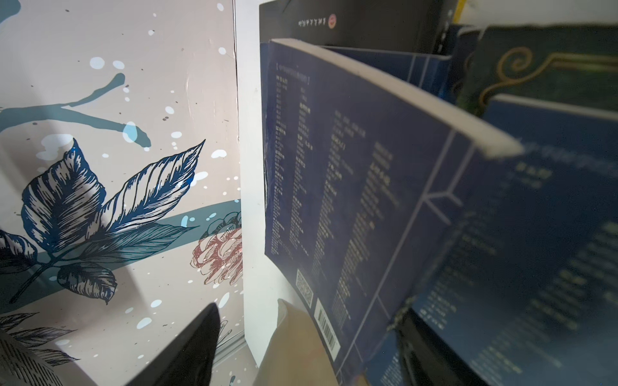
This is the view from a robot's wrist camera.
The left/right gap between the gripper fingers and the blue book @ x=518, y=302 measures 7 cm right.
In the gripper frame, the blue book @ x=518, y=302's up/down displacement from the approach line is 2 cm up.
